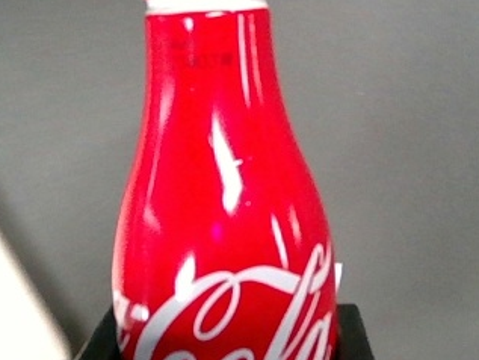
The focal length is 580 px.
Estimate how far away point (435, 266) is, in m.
0.323
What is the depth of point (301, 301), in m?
0.114
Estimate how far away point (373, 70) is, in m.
0.310
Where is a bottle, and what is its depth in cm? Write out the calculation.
Position in the image: (224, 297)
Edges: (123, 203), (318, 196)
Size in pixels = √((318 - 123)² + (203 - 196)²) = 195 px
Real size ≈ 4.0 cm
Distance from the camera = focal length × real size / size in pixels = 580 × 4.0 / 195 = 11.9 cm
